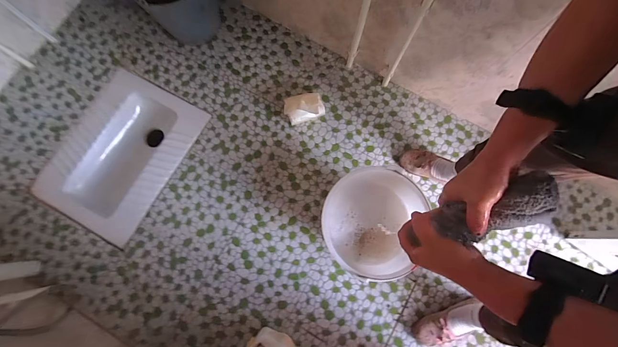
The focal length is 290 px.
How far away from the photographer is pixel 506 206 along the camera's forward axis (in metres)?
0.355

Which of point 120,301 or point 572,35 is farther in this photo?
point 120,301

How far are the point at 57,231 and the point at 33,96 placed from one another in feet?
1.670

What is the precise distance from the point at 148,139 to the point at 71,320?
2.099 feet

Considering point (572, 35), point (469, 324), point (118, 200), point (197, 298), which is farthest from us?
point (118, 200)

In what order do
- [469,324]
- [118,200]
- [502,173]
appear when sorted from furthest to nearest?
[118,200], [469,324], [502,173]

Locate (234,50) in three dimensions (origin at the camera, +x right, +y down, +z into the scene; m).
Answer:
(-0.291, -0.477, 1.122)

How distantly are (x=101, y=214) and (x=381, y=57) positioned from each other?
1.119m

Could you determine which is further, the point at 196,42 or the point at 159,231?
the point at 196,42

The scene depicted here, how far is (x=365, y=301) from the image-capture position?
92.9 centimetres

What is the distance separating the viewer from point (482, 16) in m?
0.697

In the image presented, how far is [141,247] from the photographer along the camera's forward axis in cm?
97.1

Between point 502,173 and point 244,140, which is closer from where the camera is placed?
point 502,173

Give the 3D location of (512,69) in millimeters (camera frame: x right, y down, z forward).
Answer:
(549, -283, 781)

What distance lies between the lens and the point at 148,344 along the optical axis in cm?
89.6

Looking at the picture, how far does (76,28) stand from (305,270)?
1.254 meters

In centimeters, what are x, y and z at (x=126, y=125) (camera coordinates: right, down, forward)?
(-68.5, -17.9, 108.4)

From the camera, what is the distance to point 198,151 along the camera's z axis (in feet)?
3.425

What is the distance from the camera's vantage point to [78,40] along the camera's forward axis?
1.103 m

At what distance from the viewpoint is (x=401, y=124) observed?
106.6 cm

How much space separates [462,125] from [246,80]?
828mm

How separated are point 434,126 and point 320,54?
1.682ft

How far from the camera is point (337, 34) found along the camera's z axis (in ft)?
3.366
